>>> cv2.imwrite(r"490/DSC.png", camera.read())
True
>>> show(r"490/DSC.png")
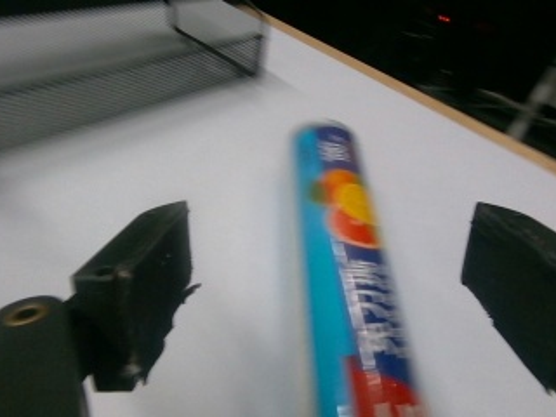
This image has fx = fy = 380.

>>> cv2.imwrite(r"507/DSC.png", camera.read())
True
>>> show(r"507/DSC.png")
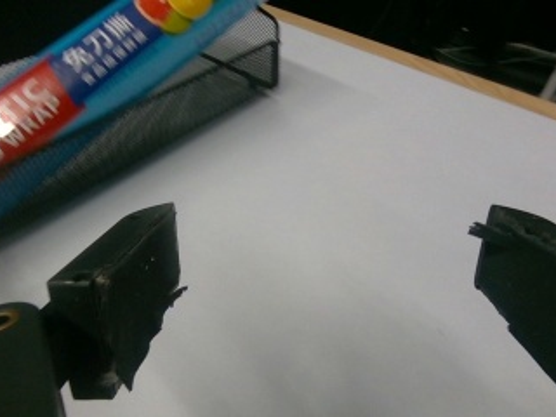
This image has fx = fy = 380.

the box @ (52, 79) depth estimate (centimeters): 24
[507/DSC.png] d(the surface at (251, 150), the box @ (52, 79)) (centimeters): 15
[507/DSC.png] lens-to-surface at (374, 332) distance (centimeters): 21
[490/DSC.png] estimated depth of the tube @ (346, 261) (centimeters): 19
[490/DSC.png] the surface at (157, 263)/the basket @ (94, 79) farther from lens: basket @ (94, 79)
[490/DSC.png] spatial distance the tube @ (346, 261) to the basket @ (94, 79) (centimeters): 25
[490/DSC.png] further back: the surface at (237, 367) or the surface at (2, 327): surface at (237, 367)
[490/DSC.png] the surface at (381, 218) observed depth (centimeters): 31
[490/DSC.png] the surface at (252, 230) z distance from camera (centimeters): 28
